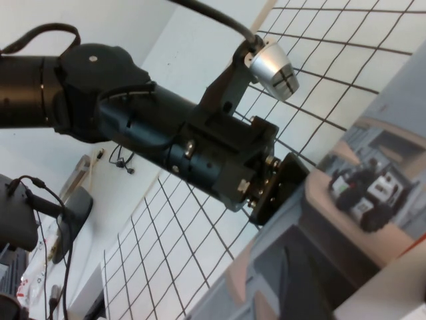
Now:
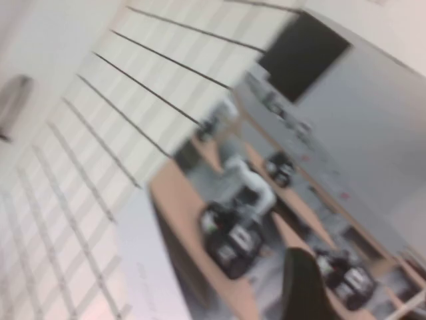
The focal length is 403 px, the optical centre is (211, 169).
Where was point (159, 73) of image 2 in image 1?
[282, 117]
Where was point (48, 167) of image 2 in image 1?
[175, 200]
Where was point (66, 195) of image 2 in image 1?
[190, 227]
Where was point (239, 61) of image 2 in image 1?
[365, 108]
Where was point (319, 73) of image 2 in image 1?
out of view
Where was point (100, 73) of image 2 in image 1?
hidden
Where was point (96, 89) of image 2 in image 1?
hidden
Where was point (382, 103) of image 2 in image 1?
out of view
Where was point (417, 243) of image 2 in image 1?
out of view
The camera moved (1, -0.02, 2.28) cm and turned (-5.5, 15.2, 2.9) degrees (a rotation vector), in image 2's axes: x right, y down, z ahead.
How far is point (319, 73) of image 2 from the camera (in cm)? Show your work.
In image 1: out of view, so can't triangulate
Depth by eye ~ 28.5 cm
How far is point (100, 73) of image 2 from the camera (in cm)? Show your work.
In image 1: hidden, so can't triangulate
Depth by eye ~ 53.6 cm
